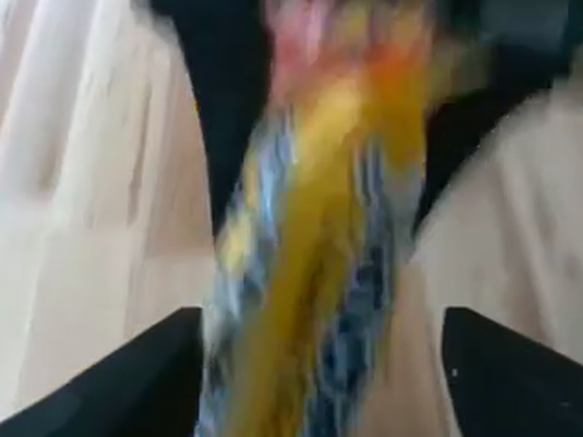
Q1. I want to know how far the spot at pixel (x=262, y=408) is from the camera. No need to be exact.
A1. 11 centimeters

Q2. what's the real distance the spot at pixel (x=550, y=432) to the spot at pixel (x=262, y=408)
No need to be exact.
A2. 5 centimeters

Q3. what depth is the spot at pixel (x=510, y=349) at
No need to be exact.
A3. 9 centimeters

Q4. How far does the camera sit from the spot at pixel (x=550, y=432)? No need to be exact.
A4. 7 centimeters

Q5. i need the depth for the spot at pixel (x=78, y=321)
No need to be exact.
A5. 27 centimeters

